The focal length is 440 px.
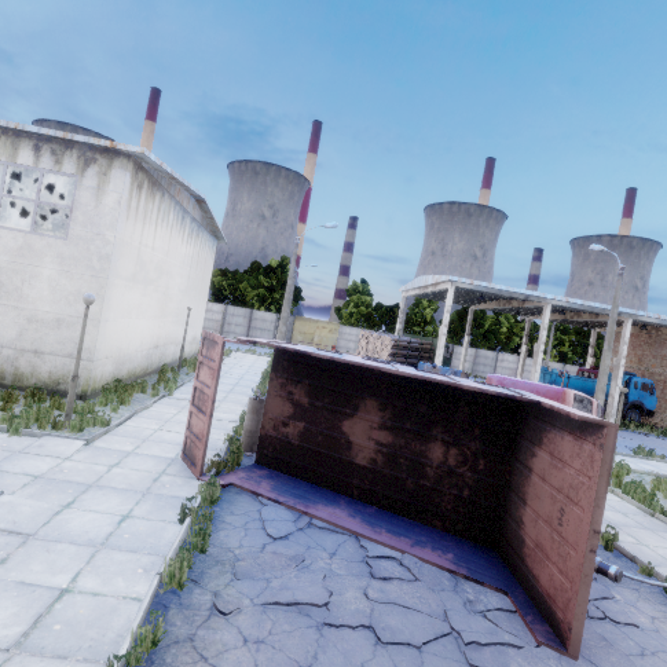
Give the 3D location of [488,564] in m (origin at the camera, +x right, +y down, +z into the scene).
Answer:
(2.68, 4.00, 7.84)

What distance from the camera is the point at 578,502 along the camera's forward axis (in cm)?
616

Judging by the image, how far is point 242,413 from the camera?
50.6 feet

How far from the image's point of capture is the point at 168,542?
6858 mm

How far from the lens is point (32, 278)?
13.5 metres

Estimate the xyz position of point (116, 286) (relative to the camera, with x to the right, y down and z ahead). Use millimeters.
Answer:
(-7280, -1573, 14482)

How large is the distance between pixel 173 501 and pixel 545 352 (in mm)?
62792

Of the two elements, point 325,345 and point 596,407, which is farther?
point 325,345

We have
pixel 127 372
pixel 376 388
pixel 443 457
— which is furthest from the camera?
pixel 127 372

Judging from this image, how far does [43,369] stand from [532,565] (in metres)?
14.1

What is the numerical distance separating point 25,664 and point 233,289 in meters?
47.8

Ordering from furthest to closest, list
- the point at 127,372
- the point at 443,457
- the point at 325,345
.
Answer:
the point at 325,345, the point at 127,372, the point at 443,457

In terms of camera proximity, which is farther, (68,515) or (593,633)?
(68,515)

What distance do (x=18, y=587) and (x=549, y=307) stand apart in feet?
106

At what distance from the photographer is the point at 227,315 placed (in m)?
46.7

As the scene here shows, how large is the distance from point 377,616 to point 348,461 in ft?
12.6

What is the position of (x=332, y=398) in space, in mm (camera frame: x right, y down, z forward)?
(-42, 1443, 9942)

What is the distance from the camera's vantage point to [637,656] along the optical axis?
6294mm

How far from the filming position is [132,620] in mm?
5127

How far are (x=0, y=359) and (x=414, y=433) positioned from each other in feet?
42.2

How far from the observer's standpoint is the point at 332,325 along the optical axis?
56.2 m

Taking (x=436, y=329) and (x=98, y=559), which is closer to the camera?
(x=98, y=559)

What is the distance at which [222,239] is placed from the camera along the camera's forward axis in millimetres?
29404
